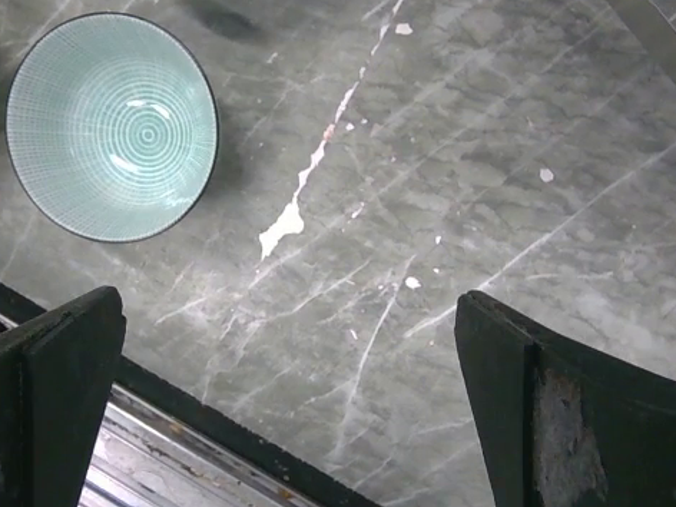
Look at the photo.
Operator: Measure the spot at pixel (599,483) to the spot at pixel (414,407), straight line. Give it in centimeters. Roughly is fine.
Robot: Estimated: 27 centimeters.
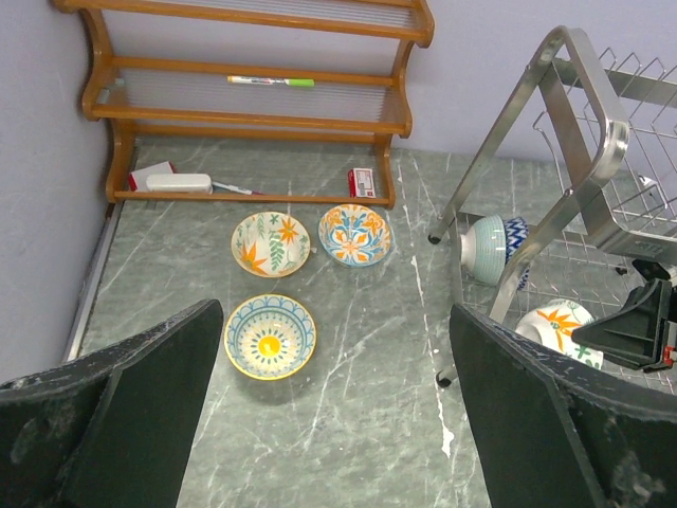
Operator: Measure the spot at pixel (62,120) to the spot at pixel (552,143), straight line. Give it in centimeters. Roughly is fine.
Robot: Estimated: 90 centimeters.
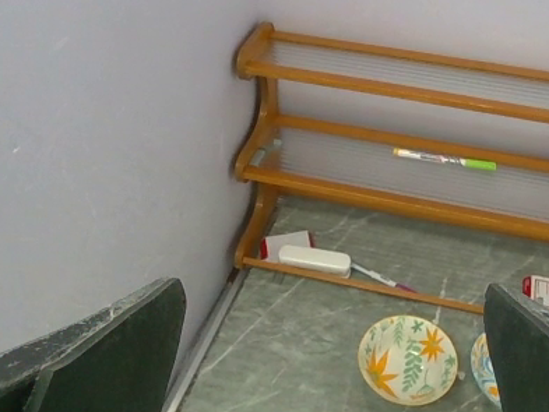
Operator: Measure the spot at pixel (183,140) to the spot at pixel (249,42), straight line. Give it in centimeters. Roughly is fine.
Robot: Estimated: 17 centimeters.
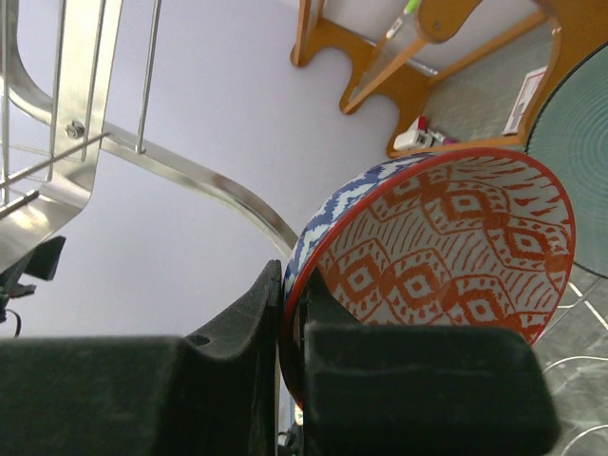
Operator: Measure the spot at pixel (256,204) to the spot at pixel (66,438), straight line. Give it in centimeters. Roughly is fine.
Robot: Estimated: 22 centimeters.
